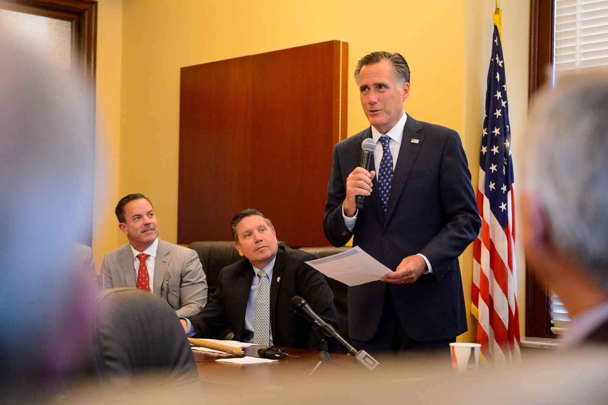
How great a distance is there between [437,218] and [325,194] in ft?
6.95

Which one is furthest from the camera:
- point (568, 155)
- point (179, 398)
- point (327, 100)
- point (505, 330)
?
point (327, 100)

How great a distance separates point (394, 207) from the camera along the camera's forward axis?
134 inches

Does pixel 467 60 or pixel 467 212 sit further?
pixel 467 60

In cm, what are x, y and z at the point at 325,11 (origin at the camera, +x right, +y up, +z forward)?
(15, 134, 569)

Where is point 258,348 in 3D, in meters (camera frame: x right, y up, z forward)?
(-0.19, -0.62, 3.43)

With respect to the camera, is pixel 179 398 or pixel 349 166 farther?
pixel 349 166

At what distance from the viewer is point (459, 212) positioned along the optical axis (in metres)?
3.38

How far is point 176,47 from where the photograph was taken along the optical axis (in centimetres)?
678

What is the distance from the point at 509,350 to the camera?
466cm

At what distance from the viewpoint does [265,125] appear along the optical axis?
6.02 meters

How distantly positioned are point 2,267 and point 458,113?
4589 millimetres

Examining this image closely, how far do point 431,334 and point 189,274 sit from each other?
6.60 feet

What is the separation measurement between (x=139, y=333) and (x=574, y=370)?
2.96ft

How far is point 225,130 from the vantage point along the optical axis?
6322 mm

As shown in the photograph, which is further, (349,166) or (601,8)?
(601,8)

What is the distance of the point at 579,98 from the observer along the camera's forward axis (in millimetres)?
691

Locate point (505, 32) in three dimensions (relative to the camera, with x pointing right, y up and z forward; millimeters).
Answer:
(1254, 1059, 5082)

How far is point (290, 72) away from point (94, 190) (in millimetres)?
5475

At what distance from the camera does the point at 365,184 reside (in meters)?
3.19

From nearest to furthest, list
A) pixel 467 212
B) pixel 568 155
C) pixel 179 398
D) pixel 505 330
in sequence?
pixel 179 398
pixel 568 155
pixel 467 212
pixel 505 330

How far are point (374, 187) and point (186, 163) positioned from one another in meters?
3.37

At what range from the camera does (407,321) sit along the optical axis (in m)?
3.25
